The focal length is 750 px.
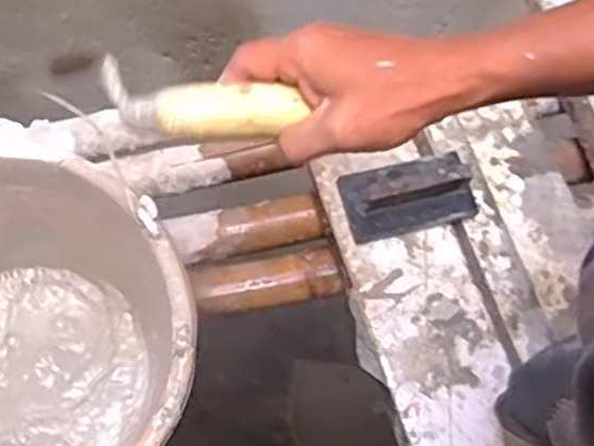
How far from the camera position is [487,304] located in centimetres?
68.3

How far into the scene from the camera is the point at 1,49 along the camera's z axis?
3.485ft

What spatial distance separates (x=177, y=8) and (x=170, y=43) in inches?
3.46

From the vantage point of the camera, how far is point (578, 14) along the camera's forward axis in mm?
404

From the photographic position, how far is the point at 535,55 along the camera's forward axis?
1.295 ft

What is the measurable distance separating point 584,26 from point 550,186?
0.332 m

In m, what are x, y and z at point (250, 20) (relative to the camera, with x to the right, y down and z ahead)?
(-0.072, -0.308, 1.151)

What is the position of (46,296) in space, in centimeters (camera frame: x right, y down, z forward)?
(-23.4, 6.8, 69.0)

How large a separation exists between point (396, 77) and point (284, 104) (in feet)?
0.219

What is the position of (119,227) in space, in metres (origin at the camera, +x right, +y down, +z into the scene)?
(-0.150, 0.004, 0.629)

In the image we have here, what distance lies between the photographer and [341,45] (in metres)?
0.404

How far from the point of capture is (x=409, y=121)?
40.6 centimetres

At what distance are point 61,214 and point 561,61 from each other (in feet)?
1.358

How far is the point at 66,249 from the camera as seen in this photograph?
26.16 inches

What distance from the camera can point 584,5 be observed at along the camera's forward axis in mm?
407

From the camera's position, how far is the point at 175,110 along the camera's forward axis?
42.1 cm
